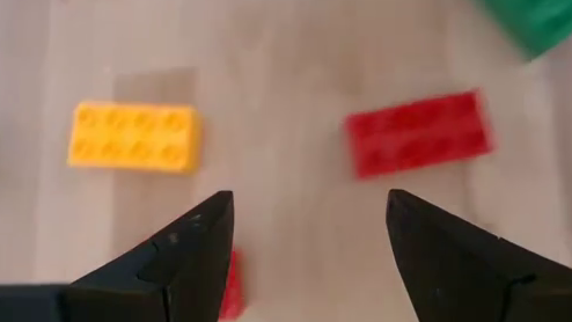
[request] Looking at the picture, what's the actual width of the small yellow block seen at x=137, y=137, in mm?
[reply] Best guess: 32mm.
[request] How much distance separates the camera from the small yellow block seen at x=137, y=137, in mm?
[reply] Looks like 189mm.
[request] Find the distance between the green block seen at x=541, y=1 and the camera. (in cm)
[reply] Approximately 17.5cm.
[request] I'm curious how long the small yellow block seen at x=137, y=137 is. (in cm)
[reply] It's 6.5cm long.
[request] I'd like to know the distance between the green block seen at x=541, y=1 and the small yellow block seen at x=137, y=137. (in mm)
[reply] I'd say 206mm.
